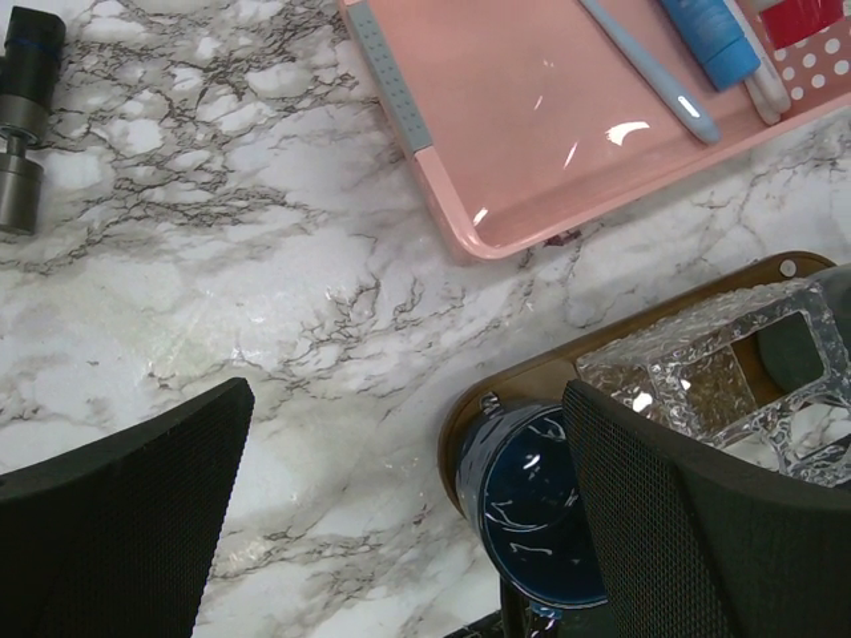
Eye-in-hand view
side offset from the gripper to the tray at (539, 376) = 3 in to the right
camera depth of the tray at (539, 376) = 12 in
end effector advance needed to reach the pink basket at (459, 226) = 5 in
